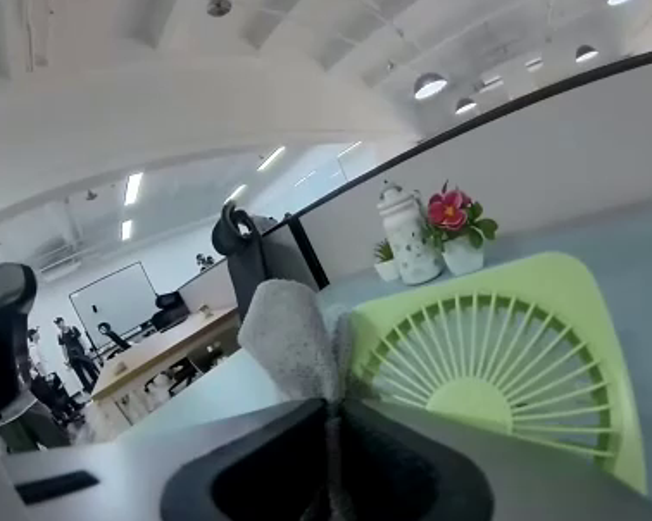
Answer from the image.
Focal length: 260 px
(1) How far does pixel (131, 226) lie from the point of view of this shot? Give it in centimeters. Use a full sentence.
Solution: The camera sees pixel (131, 226) at a depth of 460.0 centimeters.
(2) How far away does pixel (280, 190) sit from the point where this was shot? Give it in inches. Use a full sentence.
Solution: Pixel (280, 190) lies at roughly 253.4 inches from the camera.
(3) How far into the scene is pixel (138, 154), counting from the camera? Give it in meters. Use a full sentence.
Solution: The depth of pixel (138, 154) is 1.975 meters.
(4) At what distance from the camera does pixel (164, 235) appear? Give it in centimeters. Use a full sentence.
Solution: Pixel (164, 235) is at a depth of 512.7 centimeters.
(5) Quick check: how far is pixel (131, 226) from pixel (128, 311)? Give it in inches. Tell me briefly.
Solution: Straight-line distance, pixel (131, 226) to pixel (128, 311): 87.6 inches.
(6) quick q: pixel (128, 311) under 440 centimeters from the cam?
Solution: Yep.
